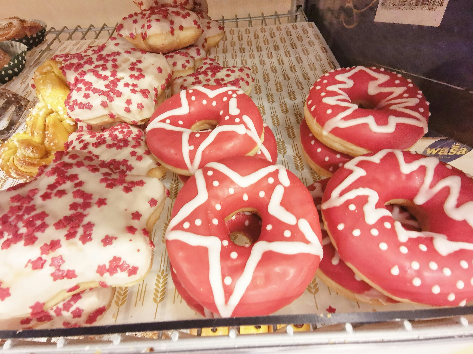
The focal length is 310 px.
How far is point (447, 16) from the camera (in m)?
0.210
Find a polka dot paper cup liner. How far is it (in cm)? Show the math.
Position in the image: (34, 38)
Opposite edges: (25, 45), (46, 26)
Span in pixels = √((46 - 25)² + (45 - 26)²) = 28 px
Actual span ≈ 3.5 cm
Distance from the camera = focal length × actual span / span in pixels = 310 × 3.5 / 28 = 38.8 cm
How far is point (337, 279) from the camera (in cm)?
18.5
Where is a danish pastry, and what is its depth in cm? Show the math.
Position in the image: (114, 83)
Opposite edges: (69, 85), (170, 80)
Span in pixels = √((170 - 69)² + (85 - 80)²) = 101 px
Actual span ≈ 8.5 cm
Distance from the camera = focal length × actual span / span in pixels = 310 × 8.5 / 101 = 26.1 cm
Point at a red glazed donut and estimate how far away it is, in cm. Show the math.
Position in the image: (233, 262)
Opposite edges: (236, 157), (250, 315)
Span in pixels = √((250 - 236)² + (315 - 157)²) = 159 px
Actual span ≈ 8.6 cm
Distance from the camera = focal length × actual span / span in pixels = 310 × 8.6 / 159 = 16.8 cm
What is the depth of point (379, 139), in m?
0.213
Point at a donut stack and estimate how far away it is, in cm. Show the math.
Position in the image: (360, 116)
Opposite edges: (300, 137), (422, 95)
Span in pixels = √((422 - 300)² + (137 - 95)²) = 129 px
Actual span ≈ 9.5 cm
Distance from the camera = focal length × actual span / span in pixels = 310 × 9.5 / 129 = 22.8 cm
